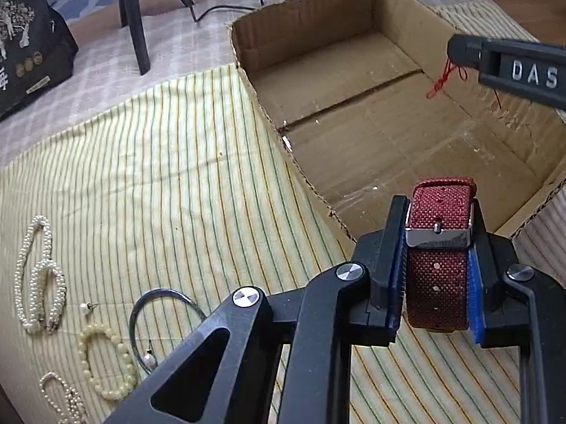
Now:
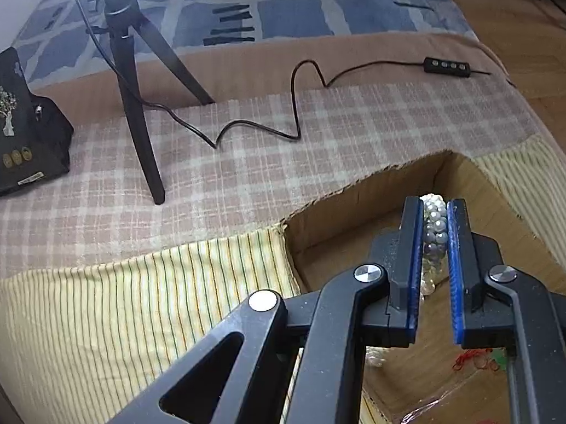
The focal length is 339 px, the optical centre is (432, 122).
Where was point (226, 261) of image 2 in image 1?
[191, 89]
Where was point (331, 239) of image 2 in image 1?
[280, 61]
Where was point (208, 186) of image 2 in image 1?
[185, 50]
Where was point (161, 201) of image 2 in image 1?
[146, 70]
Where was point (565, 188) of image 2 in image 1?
[510, 33]
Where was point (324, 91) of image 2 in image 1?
out of view
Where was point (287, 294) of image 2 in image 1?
[237, 105]
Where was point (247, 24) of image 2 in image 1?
out of view
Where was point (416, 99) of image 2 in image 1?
out of view
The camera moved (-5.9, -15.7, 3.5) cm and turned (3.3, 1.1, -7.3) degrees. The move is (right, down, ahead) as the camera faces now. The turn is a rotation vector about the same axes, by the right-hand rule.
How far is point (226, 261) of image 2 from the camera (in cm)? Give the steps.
Same point in image 1: (191, 89)
Lens distortion: too large to triangulate
Depth by eye ~ 21.8 cm
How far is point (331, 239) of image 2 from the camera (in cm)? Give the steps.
Same point in image 1: (280, 61)
Lens distortion: too large to triangulate
Depth by eye ~ 26.1 cm
